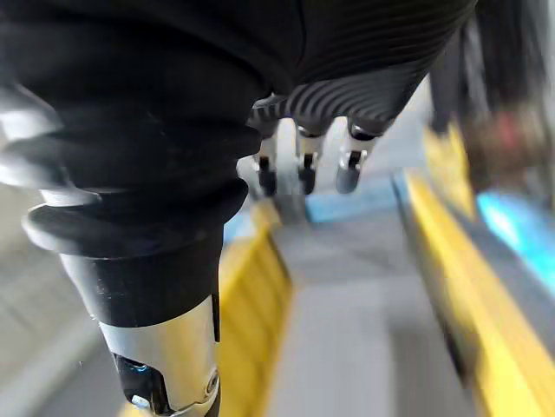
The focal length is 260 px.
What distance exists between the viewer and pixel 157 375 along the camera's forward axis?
0.265 feet

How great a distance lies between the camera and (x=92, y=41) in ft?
0.132

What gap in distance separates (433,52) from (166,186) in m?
0.071

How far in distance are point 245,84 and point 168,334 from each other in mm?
69

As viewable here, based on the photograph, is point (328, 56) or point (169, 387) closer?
point (328, 56)

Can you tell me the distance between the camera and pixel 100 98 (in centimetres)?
4.5

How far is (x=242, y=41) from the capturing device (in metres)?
0.049

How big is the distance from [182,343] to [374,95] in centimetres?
9.4

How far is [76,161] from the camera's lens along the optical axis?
0.160ft

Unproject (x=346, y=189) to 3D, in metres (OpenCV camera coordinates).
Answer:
(0.051, -0.020, 0.178)

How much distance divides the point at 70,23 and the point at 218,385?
118 mm

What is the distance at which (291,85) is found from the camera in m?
0.065

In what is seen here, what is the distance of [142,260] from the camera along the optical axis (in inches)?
2.48

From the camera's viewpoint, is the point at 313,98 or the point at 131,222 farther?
the point at 313,98

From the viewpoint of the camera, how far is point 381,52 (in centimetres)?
6.2

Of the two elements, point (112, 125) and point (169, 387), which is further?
point (169, 387)

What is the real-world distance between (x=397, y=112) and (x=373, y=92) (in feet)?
0.053

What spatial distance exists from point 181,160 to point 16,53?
29mm

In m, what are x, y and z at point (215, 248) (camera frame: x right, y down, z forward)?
(-0.016, 0.009, 0.075)

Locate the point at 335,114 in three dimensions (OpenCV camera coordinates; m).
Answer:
(0.022, -0.035, 0.088)

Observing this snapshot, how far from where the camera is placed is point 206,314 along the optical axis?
0.082 meters
